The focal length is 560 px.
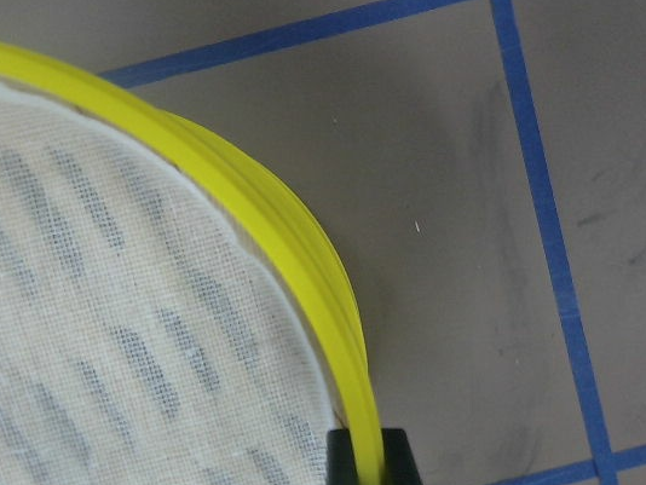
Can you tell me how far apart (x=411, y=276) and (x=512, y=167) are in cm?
7.0

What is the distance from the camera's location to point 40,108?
14.6 centimetres

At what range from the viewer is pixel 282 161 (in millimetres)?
262

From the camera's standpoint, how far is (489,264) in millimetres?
265

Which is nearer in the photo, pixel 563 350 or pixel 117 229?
pixel 117 229

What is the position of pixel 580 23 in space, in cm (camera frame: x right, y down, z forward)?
(11.9, -10.2, 26.0)

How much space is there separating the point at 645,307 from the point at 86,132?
0.255m

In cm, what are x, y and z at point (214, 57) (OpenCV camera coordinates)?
(-5.0, -8.5, 26.0)

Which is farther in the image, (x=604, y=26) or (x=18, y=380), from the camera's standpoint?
(x=604, y=26)

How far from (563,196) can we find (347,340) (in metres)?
0.178

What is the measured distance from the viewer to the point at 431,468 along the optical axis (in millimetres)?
270

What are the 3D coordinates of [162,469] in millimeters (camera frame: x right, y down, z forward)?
(-47, 67, 163)

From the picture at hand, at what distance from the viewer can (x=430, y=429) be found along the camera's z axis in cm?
26.9

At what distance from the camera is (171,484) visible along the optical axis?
0.163 meters

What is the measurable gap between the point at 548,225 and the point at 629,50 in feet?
0.294

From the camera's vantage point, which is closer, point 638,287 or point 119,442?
point 119,442

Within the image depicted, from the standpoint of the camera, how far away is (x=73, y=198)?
0.155 m

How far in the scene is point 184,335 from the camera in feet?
0.526

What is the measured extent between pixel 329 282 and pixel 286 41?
16.4cm

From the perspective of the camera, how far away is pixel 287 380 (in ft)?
0.516

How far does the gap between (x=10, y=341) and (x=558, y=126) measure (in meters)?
0.239
